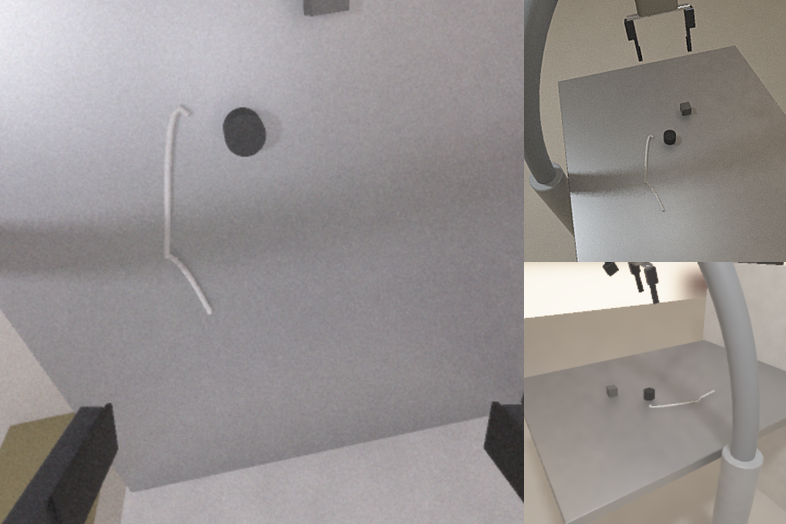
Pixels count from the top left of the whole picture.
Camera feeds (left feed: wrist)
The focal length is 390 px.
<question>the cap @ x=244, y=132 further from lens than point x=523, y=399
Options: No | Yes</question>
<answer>No</answer>
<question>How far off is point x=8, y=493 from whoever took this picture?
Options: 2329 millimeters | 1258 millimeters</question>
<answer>1258 millimeters</answer>
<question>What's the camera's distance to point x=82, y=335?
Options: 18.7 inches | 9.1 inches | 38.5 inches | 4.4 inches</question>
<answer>18.7 inches</answer>
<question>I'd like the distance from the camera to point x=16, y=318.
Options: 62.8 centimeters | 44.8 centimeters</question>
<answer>44.8 centimeters</answer>
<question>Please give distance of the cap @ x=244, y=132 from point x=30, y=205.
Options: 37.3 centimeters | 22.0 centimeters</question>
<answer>22.0 centimeters</answer>
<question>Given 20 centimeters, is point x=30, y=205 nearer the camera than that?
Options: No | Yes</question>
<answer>No</answer>
